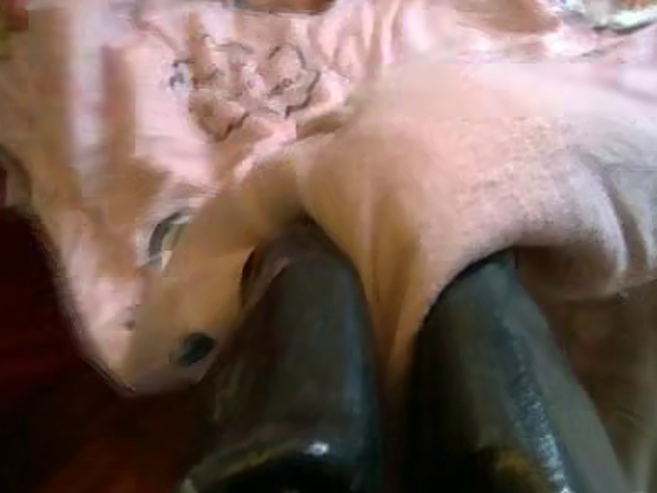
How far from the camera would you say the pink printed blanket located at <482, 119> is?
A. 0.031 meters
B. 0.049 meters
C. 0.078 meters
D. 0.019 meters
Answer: C.
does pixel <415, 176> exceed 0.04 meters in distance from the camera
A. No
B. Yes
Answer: B.
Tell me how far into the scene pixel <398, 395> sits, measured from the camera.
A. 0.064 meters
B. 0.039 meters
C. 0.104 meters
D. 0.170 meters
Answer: A.
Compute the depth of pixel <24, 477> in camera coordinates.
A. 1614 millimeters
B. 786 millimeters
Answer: B.
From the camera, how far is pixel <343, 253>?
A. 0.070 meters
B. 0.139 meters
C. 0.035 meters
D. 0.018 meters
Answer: A.
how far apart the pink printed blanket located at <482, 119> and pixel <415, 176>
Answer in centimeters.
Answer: 1.4 centimeters.
